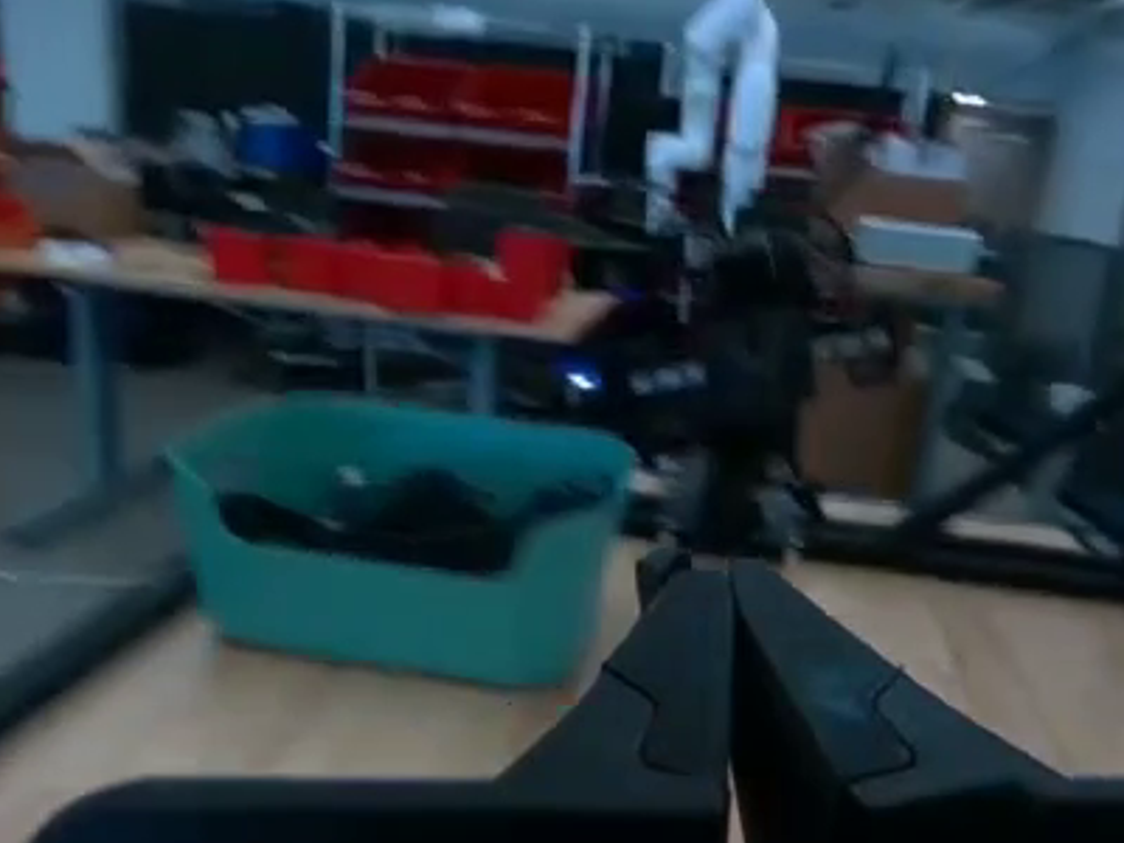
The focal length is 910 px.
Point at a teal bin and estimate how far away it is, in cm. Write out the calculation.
Position in the image: (498, 628)
Endpoints: (179, 509), (602, 565)
Span in pixels = √((602 − 179)² + (565 − 509)²) = 427 px
Physical span ≈ 25.0 cm
Distance from the camera = focal length × physical span ÷ span in pixels = 910 × 25.0 ÷ 427 = 53.3 cm
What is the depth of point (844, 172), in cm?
236.8
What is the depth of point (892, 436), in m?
2.45
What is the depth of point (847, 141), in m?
2.37
